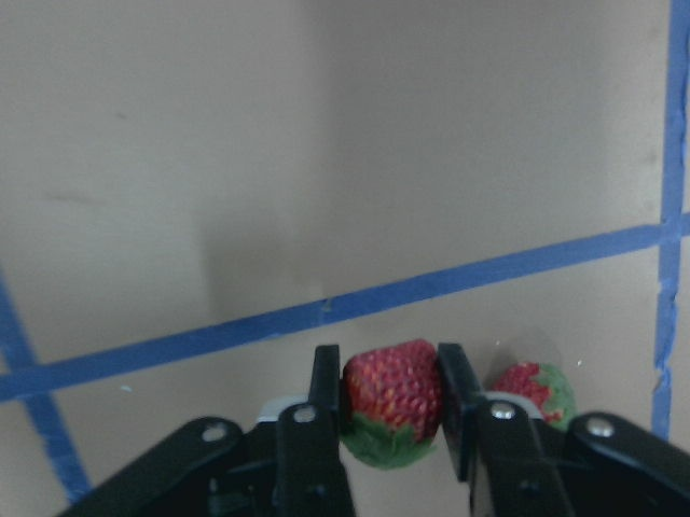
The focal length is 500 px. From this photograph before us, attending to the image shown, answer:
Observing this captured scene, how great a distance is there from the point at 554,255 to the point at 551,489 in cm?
15.9

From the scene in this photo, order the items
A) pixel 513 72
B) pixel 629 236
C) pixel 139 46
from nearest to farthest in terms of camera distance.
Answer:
pixel 139 46, pixel 513 72, pixel 629 236

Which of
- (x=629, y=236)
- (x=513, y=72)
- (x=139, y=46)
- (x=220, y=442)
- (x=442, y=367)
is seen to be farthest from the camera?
(x=629, y=236)

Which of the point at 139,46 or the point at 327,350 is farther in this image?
the point at 139,46

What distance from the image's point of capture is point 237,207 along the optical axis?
197 mm

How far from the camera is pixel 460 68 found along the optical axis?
199 millimetres

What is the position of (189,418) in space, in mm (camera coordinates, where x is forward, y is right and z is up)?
(214, -70, -69)

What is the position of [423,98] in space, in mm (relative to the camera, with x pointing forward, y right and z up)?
(199, 28, 63)

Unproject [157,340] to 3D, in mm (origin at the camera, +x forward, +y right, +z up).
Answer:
(204, -79, -34)

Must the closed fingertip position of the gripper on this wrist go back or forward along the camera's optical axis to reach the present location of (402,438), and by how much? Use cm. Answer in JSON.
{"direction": "back", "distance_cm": 2.6}

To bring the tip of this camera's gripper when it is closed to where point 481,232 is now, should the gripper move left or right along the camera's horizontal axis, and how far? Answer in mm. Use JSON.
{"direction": "right", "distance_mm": 43}

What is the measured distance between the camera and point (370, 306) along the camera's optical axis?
21.5cm

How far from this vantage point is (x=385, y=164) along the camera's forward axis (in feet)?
0.666

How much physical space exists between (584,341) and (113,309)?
209 mm

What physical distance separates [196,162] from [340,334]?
3.59 inches

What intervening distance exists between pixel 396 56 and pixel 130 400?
0.174 m

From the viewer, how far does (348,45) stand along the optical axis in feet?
0.623

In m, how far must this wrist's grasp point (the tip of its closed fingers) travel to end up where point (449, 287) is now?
0.072

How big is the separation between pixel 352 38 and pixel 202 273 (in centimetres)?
10.7

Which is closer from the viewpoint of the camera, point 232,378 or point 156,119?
point 156,119

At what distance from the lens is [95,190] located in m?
0.188

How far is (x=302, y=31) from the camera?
186mm

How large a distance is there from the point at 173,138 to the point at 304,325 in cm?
9.0

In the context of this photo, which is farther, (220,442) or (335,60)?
(335,60)

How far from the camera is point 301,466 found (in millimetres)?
93

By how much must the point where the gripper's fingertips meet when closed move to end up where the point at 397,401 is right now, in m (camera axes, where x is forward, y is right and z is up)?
(-0.024, 0.000, 0.000)

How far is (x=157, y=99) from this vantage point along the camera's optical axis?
0.184m
